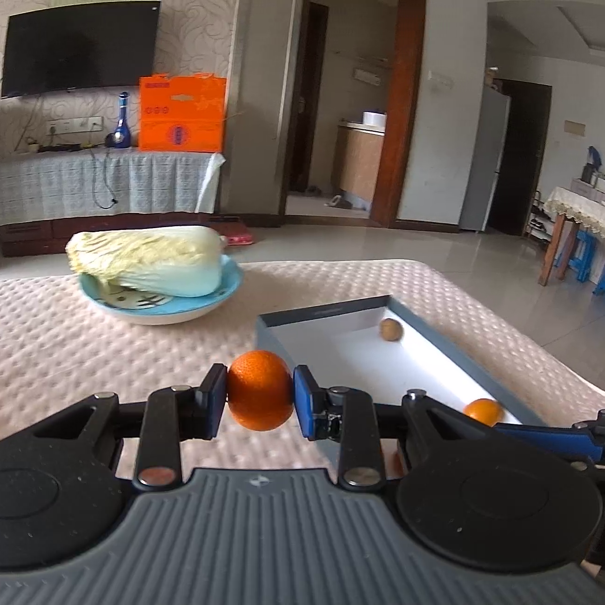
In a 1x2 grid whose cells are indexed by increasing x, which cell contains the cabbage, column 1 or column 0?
column 0
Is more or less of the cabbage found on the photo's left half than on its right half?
more
